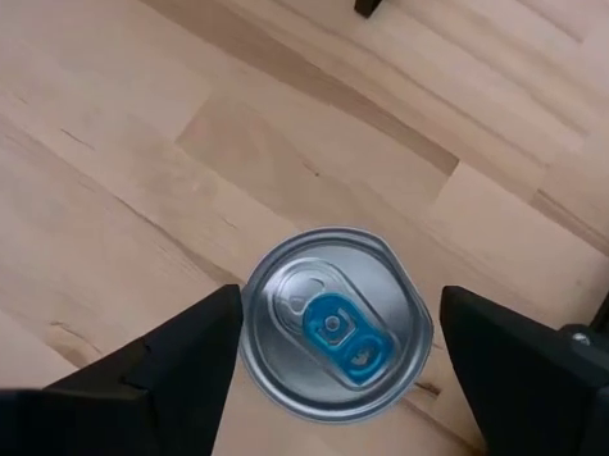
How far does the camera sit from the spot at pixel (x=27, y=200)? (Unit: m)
0.250
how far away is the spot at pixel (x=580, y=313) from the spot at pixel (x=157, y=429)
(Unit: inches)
10.2
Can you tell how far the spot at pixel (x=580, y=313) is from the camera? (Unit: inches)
9.5
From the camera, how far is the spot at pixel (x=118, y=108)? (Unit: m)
0.255
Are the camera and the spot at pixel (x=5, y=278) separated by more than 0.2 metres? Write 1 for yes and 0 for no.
1
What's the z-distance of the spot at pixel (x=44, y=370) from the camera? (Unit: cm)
23.9
